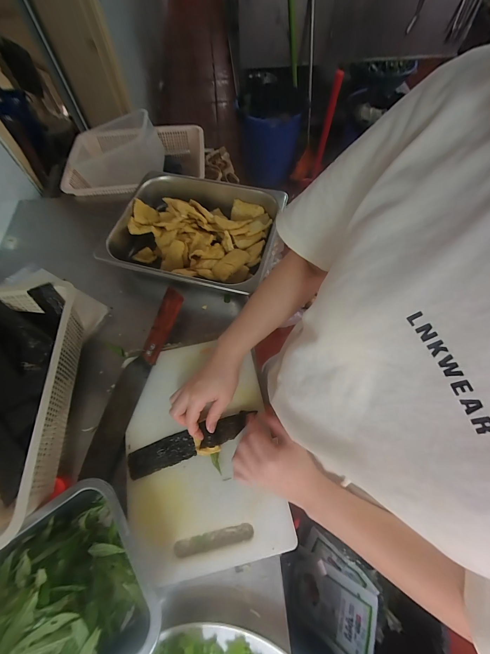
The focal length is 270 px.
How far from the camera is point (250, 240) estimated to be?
55.7 cm

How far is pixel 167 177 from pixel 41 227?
29.7cm

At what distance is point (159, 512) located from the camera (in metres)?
0.37

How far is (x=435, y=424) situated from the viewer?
177mm

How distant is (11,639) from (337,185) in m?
0.56

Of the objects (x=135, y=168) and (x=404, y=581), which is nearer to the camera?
(x=404, y=581)

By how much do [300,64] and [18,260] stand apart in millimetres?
1770

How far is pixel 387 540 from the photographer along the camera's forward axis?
0.28 m

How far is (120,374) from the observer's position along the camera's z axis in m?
0.45

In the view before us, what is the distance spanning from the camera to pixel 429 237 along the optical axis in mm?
171

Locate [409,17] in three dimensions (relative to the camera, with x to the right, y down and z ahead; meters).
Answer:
(0.796, -1.494, 1.315)

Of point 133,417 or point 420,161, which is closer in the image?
point 420,161

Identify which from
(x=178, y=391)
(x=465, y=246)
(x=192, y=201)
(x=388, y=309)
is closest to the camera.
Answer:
(x=465, y=246)

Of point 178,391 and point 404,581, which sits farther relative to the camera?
point 178,391

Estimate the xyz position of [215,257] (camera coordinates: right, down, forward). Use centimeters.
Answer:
(-5.8, -13.7, 53.9)

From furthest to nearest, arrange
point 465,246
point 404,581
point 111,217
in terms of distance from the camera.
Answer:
point 111,217, point 404,581, point 465,246

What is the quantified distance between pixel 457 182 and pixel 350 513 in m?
0.33

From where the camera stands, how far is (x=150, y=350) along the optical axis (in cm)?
44.7

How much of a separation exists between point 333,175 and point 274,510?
41.0 centimetres

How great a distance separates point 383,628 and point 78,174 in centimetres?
138.8

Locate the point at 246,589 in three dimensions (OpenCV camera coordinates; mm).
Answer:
(2, 334, 346)

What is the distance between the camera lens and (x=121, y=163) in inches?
28.01

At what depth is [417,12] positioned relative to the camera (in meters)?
1.28
